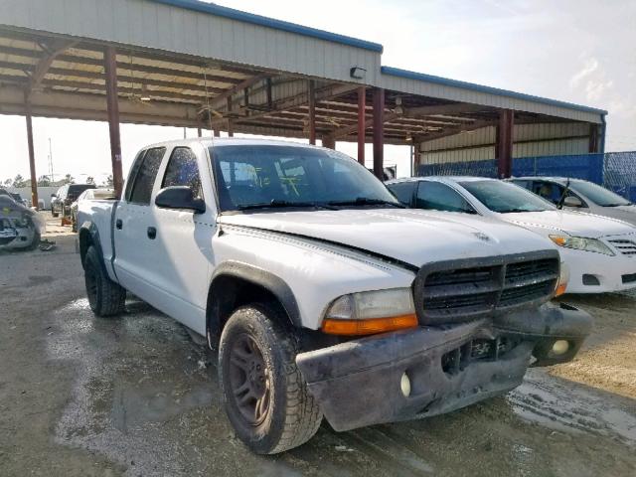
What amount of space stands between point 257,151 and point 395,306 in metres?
1.77

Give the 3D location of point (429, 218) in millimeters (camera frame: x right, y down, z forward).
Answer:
(674, -123, 2807)

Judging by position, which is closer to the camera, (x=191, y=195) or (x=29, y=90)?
(x=191, y=195)

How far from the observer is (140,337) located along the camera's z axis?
177 inches

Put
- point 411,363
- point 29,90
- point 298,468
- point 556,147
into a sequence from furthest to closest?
1. point 556,147
2. point 29,90
3. point 298,468
4. point 411,363

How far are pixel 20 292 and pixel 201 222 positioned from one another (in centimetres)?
501

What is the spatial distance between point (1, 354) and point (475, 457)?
400cm

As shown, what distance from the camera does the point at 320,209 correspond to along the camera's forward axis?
3031 millimetres

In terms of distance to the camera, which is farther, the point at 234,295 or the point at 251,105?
the point at 251,105

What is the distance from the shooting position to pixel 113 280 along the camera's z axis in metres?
4.81

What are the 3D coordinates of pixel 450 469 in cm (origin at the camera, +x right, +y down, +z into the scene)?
(67, 116, 234)

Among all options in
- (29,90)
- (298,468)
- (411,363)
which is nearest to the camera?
(411,363)

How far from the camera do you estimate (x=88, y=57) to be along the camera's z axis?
13.1 metres

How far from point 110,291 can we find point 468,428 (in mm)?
3882

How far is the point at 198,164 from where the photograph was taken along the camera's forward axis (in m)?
3.26

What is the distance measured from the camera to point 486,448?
253cm

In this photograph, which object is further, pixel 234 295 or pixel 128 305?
pixel 128 305

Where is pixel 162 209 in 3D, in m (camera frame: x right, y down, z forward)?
(-1.19, -0.22, 3.57)

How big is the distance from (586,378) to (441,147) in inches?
1086

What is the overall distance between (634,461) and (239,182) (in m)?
2.74

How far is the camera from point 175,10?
394 inches

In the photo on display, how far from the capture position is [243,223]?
272 centimetres

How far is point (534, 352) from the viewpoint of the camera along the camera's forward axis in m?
2.60
